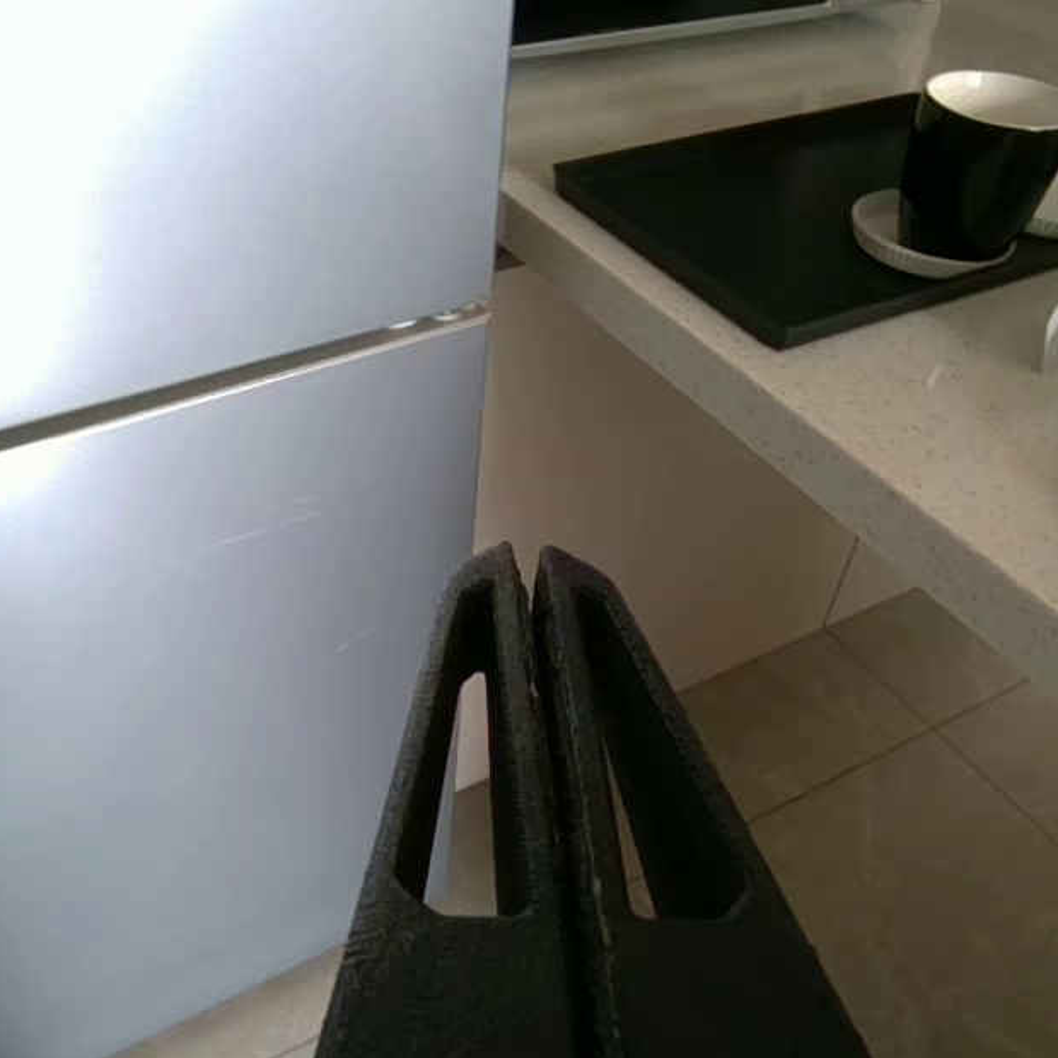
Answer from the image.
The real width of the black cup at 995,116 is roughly 0.083 m.
